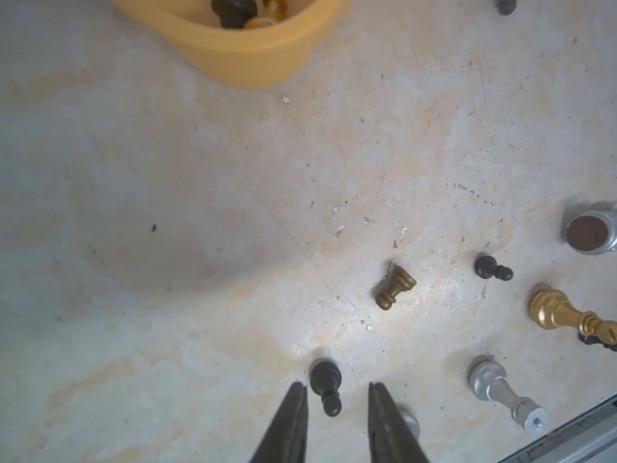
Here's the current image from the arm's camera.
For the point at (540, 415) versus the point at (518, 218), closer to the camera is the point at (540, 415).
The camera is separated from the point at (433, 275) by one hundred seventy-one millimetres.
The point at (476, 193) sits one hundred sixty-eight millimetres from the camera.
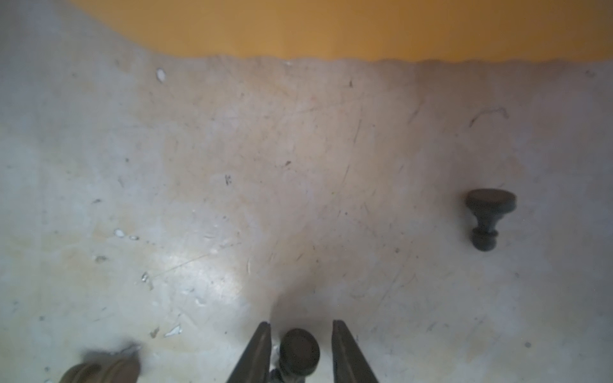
The camera is separated from the point at (193, 139) by ninety millimetres.
The point at (447, 271) sits ninety-nine millimetres from the camera.
